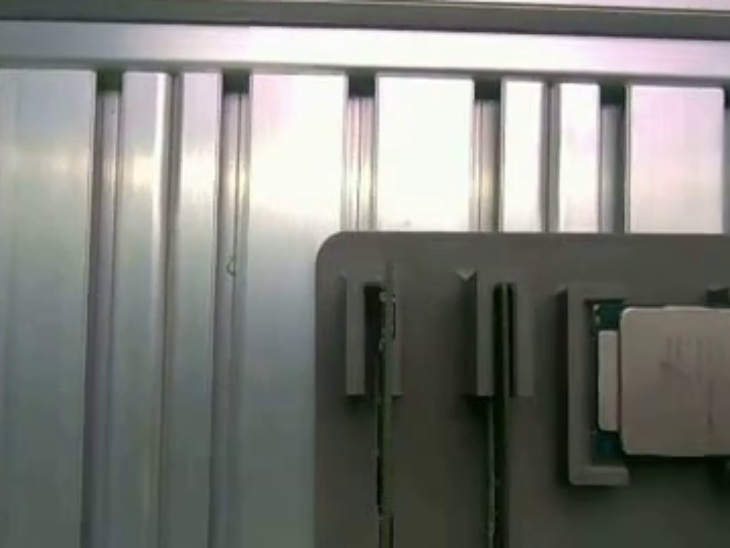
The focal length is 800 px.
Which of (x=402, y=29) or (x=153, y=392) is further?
(x=402, y=29)

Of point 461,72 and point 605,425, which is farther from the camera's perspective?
point 461,72

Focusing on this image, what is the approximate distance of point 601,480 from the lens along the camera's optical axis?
0.746 feet

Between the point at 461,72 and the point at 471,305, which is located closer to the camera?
the point at 471,305

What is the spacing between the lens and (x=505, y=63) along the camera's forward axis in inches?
10.39

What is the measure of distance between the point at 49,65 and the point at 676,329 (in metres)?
0.21

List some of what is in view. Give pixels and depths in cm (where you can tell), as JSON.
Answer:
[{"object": "ram", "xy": [382, 484]}, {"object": "ribbed aluminium tabletop", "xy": [5, 443], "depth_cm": 24.0}, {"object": "processor chip", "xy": [686, 382], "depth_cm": 22.9}]

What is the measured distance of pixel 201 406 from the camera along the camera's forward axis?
24.3 cm

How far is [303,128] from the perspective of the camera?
0.847ft

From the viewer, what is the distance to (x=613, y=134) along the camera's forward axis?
26.4 cm

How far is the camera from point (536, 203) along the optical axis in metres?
0.26

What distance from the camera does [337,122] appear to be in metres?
0.26

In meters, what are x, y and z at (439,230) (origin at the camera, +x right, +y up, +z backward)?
(0.023, 0.013, -0.254)

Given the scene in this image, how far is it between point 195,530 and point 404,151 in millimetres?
135

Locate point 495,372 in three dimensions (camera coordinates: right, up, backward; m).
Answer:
(0.036, -0.027, -0.220)

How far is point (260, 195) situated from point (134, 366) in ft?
0.22

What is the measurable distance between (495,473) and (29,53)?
19.5cm

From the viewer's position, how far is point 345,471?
0.777ft
